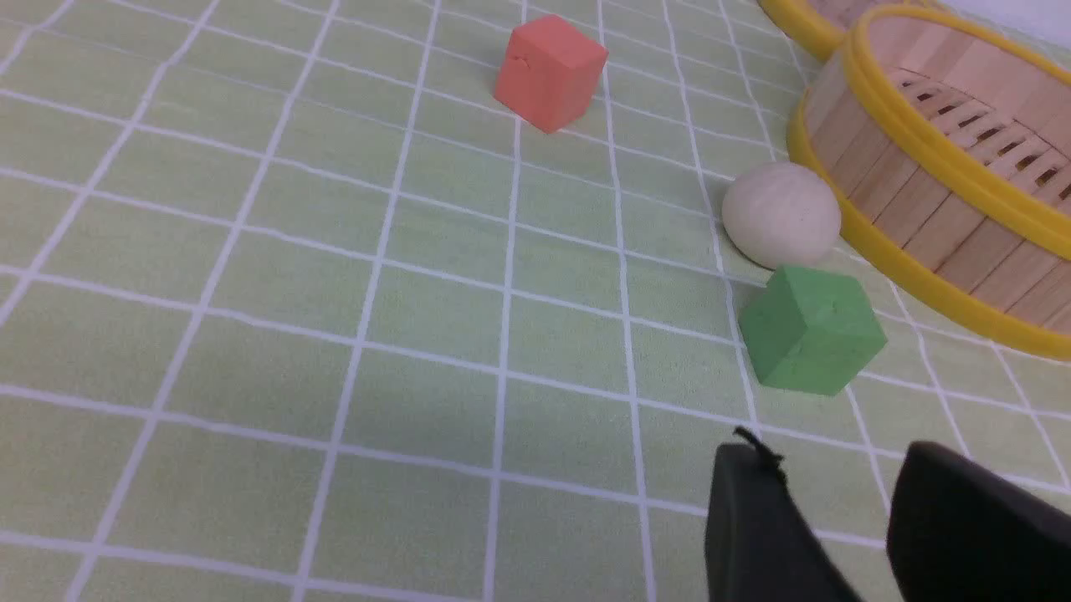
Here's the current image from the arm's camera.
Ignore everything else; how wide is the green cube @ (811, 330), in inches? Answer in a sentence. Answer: Measured across, the green cube @ (811, 330) comes to 2.2 in.
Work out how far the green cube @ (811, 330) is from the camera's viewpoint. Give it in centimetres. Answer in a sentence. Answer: From the lens, the green cube @ (811, 330) is about 27.4 cm away.
